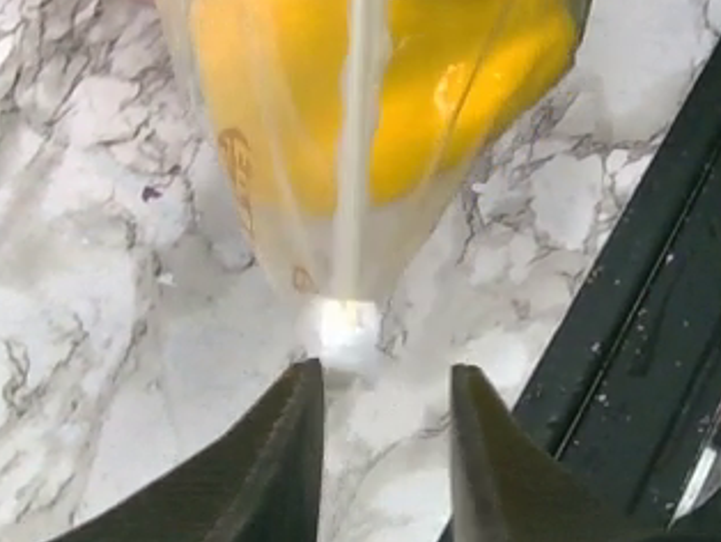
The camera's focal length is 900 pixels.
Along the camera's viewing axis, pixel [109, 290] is 44.1 cm out.
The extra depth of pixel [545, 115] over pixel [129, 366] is 6.5 cm.
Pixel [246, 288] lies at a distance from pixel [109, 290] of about 6.5 cm.
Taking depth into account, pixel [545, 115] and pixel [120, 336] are 25.3 cm apart.
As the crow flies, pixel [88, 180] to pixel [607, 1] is 31.1 cm.
